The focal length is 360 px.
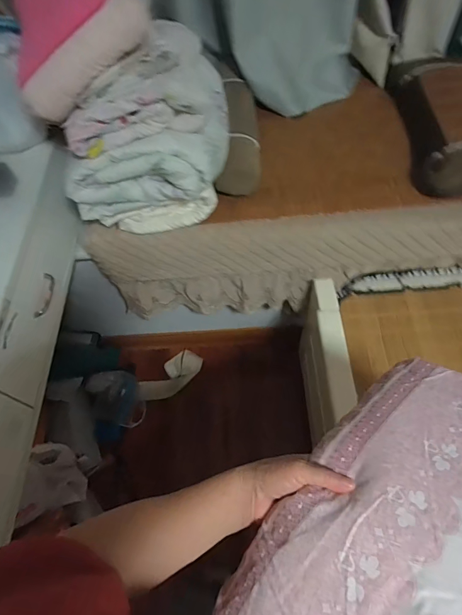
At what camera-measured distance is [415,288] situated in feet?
3.284

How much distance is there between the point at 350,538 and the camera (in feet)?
1.104

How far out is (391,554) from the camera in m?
0.326

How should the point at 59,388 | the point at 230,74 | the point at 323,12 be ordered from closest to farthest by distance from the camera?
the point at 323,12
the point at 230,74
the point at 59,388

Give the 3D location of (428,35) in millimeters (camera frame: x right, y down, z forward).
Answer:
(511, -705, 945)

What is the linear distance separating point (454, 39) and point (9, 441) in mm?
1385

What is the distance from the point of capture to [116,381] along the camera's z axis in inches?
50.28

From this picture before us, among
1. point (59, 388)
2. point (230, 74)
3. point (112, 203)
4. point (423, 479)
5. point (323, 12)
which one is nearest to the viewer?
point (423, 479)

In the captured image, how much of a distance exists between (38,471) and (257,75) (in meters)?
1.184

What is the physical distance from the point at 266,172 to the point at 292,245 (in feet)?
0.672

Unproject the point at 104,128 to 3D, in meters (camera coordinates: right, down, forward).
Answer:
(-0.226, -0.321, 0.654)

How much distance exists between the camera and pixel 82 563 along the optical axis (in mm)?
280

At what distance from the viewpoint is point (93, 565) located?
28.4 cm

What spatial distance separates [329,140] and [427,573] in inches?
36.33

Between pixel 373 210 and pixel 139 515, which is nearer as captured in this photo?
pixel 139 515

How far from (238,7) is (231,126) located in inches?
9.81

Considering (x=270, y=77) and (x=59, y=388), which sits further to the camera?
(x=59, y=388)

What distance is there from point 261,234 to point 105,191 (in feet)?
1.163

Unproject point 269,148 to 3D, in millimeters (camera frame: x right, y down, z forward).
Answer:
(102, -419, 957)

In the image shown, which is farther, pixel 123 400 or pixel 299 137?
pixel 123 400

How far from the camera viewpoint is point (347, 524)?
0.344 metres

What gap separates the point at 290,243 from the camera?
88.7 centimetres

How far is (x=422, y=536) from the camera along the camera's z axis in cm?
33.1
